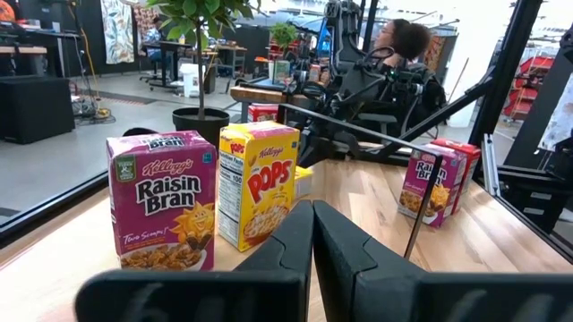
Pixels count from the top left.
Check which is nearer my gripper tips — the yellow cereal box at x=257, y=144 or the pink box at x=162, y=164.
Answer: The pink box is closer.
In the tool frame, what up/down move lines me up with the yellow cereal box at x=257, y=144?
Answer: The gripper should go 2.1 cm down.
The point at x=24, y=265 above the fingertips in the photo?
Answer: No.
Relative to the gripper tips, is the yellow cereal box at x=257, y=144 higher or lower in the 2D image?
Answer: In the 2D image, the yellow cereal box at x=257, y=144 appears higher than the gripper tips.
